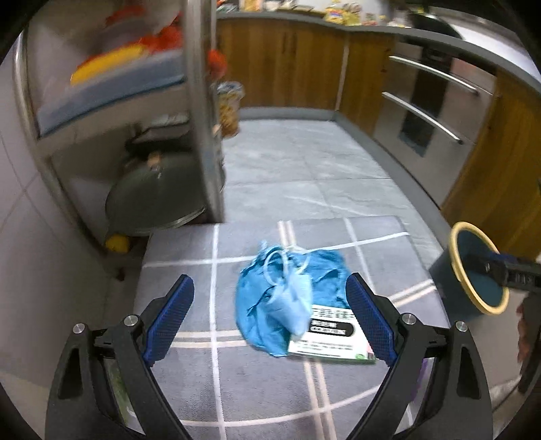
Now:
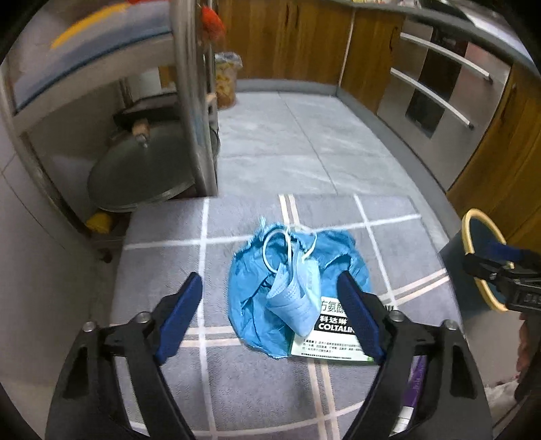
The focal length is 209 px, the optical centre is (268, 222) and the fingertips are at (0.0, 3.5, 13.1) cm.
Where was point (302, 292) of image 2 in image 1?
[297, 301]
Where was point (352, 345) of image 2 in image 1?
[342, 344]
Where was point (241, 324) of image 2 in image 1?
[247, 328]
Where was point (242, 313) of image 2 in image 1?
[248, 319]
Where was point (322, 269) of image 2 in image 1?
[315, 282]
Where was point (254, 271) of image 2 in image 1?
[257, 284]
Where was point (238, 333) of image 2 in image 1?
[244, 336]
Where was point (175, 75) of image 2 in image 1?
[189, 115]
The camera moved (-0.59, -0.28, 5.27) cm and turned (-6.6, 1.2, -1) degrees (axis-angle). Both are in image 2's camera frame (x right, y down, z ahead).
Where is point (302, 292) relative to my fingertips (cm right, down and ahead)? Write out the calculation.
Match in image 1: (297, 301)
Lens distortion: too large to triangulate
Depth by eye ≈ 17.5 cm
Right of the camera ≈ 3.0 cm
Down from the camera ≈ 6.2 cm
Offset = (right, down, depth) − fingertips = (3.0, 6.2, 17.5) − (0.0, 3.5, 13.1) = (3.0, 2.7, 4.4) cm
Between the fingers? no
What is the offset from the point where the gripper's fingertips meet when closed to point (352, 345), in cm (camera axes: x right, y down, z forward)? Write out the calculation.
Match in image 1: (342, 344)
Lens distortion: large, but it mostly cancels out here
Without the rotation = (342, 344) rotated by (6.6, -1.2, 1) degrees = (331, 314)
Shift in y = 314 − 345 = -31 px
Pixels from centre = 314 − 222 = 92 px
Depth = (focal length × move down − pixels from centre × move ahead) ÷ shift = (209 × (-0.28) − 92 × 5.27) ÷ (-31) = (-58.52 − 484.84) ÷ (-31) = -543.36 ÷ (-31) = 17.5 cm
Right of the camera ≈ 8.7 cm
Down from the camera ≈ 12.7 cm
Offset = (right, down, depth) − fingertips = (8.7, 12.7, 17.5) − (0.0, 3.5, 13.1) = (8.7, 9.2, 4.4) cm
Between the fingers? no
